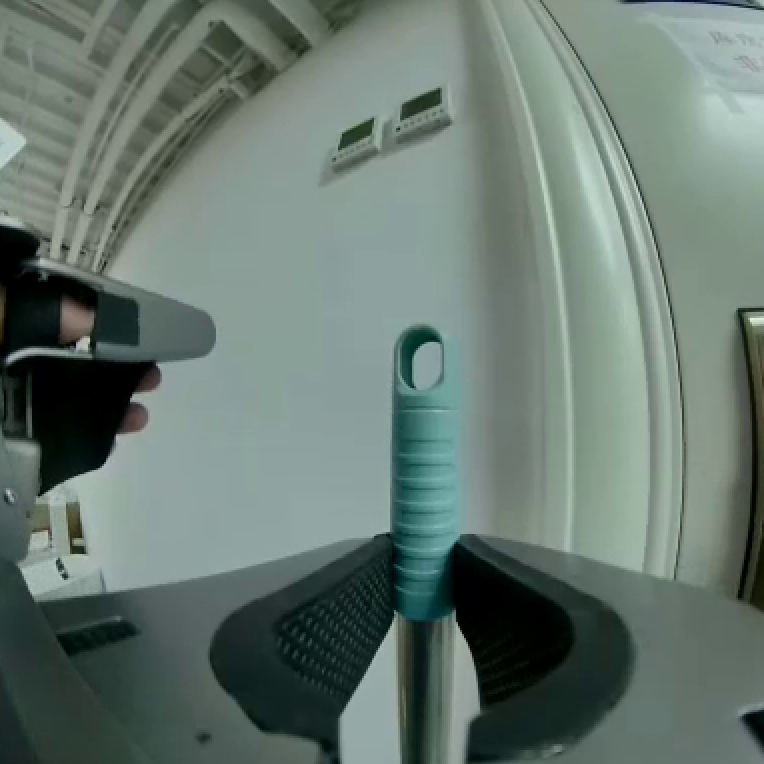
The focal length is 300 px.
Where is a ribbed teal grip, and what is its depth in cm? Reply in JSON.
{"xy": [425, 473], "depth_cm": 9.6}
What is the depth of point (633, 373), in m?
0.202
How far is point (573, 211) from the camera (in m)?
0.228
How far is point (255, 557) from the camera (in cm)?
36.7
